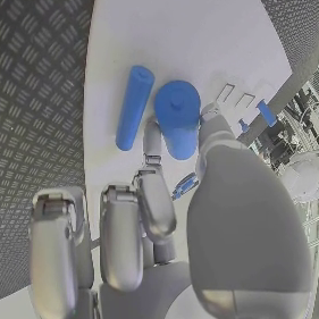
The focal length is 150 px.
length of the thin blue rod at (134, 106) - 5.0 cm.
